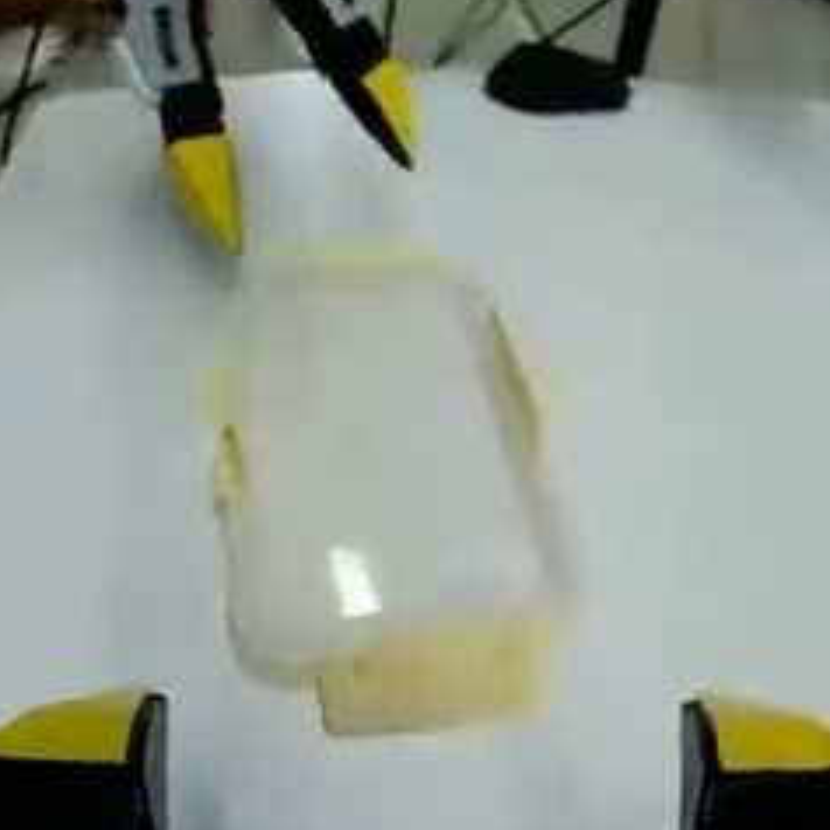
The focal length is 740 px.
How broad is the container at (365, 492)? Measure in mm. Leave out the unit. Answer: 113
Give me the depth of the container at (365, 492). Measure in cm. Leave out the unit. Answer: 24.2
